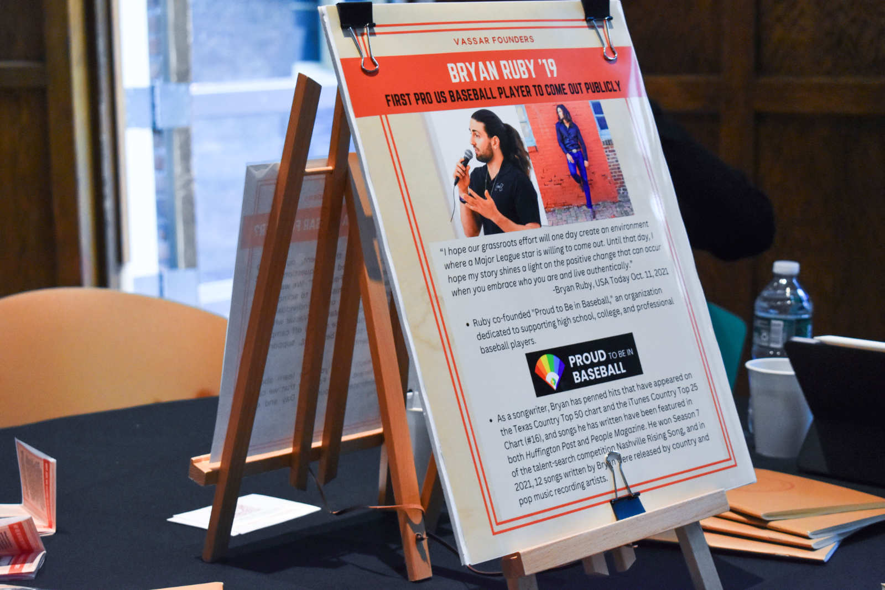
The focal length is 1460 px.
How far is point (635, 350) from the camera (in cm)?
107.9
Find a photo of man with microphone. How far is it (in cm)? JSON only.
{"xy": [495, 179], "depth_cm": 105.1}
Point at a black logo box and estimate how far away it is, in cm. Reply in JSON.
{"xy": [588, 364], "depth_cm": 105.2}
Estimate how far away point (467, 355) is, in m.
1.01
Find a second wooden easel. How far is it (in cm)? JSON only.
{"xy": [314, 344], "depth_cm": 116.8}
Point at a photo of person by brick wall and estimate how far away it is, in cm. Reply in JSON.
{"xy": [575, 162], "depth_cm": 109.7}
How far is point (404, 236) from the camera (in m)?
1.01
